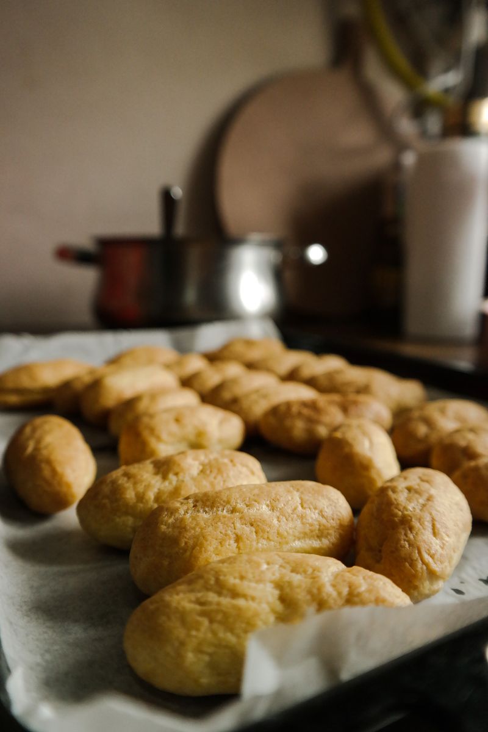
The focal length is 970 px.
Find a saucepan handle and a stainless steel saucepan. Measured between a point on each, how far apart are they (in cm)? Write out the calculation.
Saucepan handle: at (77, 254), depth ~ 103.7 cm
Stainless steel saucepan: at (186, 277), depth ~ 102.2 cm
Gap in the image plane ~ 12.0 cm
Depth gap = 103.7 - 102.2 = 1.5 cm
Total distance = sqrt(gap in the image plane**2 + depth gap**2) = sqrt(12.0**2 + 1.5**2) = 12.1 cm
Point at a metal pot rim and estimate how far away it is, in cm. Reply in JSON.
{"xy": [189, 241], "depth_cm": 101.3}
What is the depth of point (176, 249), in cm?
101.4
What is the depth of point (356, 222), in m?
1.30
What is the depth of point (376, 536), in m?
0.63
